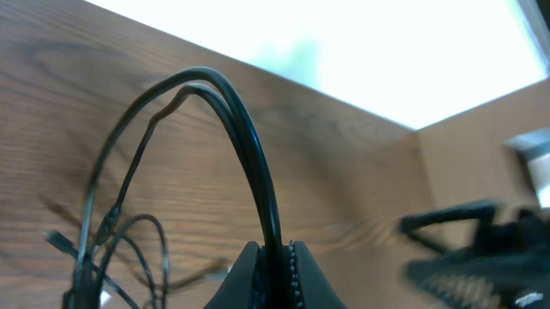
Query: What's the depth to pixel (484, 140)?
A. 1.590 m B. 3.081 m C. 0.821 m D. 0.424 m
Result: C.
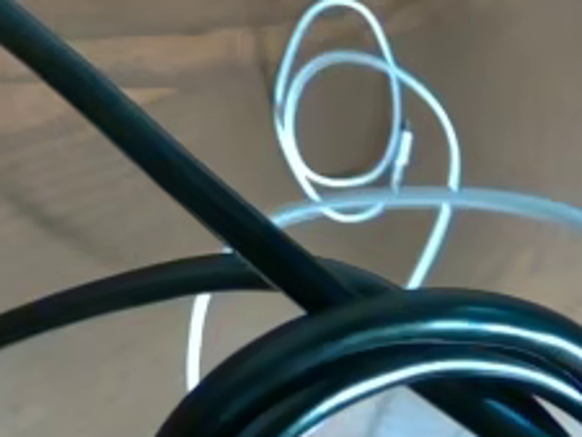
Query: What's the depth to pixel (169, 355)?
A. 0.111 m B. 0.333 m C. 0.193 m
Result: B.
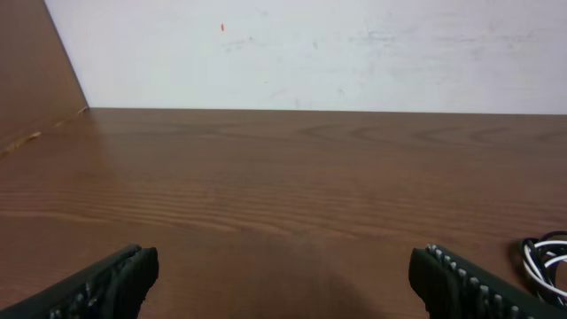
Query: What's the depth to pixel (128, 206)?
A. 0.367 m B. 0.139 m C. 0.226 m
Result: A.
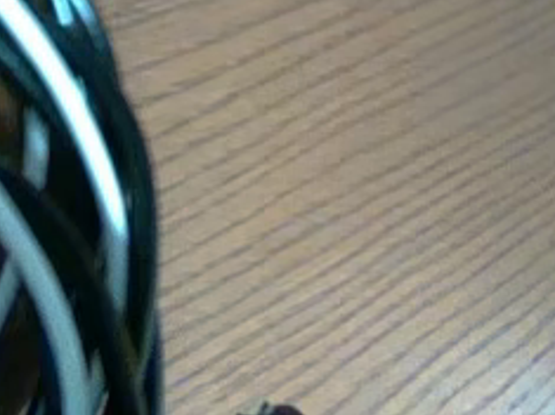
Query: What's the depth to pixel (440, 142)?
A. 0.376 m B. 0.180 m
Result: B.
